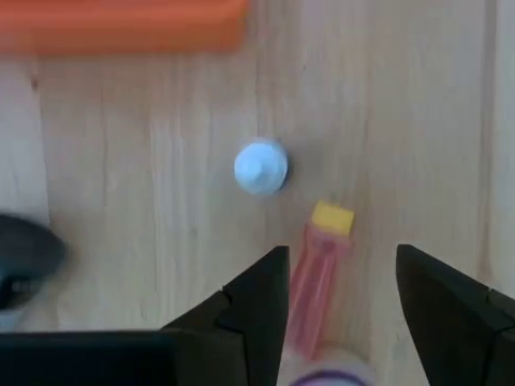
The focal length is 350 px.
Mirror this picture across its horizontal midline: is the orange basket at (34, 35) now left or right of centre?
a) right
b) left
b
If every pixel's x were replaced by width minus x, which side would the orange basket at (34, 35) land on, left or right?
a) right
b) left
a
